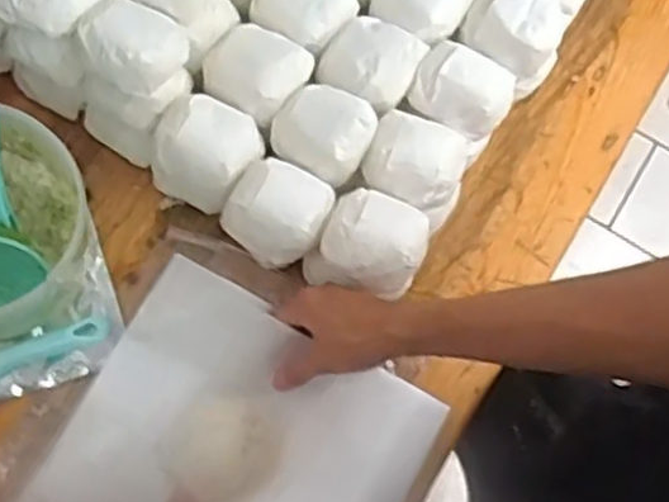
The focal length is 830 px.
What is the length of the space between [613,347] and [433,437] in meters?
0.256

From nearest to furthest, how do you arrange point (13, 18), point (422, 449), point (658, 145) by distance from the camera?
point (13, 18)
point (422, 449)
point (658, 145)

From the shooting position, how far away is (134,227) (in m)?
0.723

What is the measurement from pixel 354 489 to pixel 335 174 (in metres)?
0.263

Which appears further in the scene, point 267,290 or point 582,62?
point 582,62

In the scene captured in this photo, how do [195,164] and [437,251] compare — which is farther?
[437,251]

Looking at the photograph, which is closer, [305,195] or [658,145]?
[305,195]

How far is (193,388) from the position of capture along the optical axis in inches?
26.83

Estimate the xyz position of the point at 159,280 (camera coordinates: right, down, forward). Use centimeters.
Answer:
(-14.7, 2.5, 69.2)

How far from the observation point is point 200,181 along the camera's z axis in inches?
26.68

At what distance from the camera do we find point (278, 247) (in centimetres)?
66.5

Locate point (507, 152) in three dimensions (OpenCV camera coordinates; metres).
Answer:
(0.157, -0.089, 0.775)

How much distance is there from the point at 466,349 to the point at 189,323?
24.2 centimetres

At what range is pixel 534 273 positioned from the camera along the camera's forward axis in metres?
0.753

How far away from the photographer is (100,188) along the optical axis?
2.390ft

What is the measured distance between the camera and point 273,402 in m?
0.689

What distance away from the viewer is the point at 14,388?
2.209 feet

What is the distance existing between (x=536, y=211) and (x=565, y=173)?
0.049m

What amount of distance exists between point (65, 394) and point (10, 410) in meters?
0.047

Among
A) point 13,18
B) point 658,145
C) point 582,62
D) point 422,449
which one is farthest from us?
point 658,145

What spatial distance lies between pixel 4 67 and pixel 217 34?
0.204 meters

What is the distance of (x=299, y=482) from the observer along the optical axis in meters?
0.683

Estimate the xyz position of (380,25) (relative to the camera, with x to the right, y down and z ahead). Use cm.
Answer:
(3.9, -19.0, 71.5)
